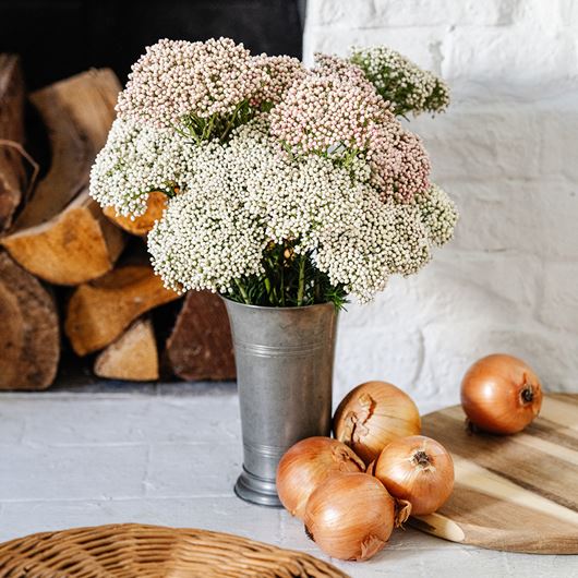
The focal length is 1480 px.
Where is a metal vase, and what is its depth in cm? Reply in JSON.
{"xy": [279, 386], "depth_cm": 132.5}
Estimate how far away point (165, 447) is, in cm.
150.2
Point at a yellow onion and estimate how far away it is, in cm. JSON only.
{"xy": [352, 516], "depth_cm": 123.4}
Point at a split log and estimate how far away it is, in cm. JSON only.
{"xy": [71, 139], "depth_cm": 166.7}
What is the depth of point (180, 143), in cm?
126.5
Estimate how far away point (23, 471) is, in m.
1.439
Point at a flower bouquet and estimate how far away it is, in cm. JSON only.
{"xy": [277, 205], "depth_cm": 122.2}
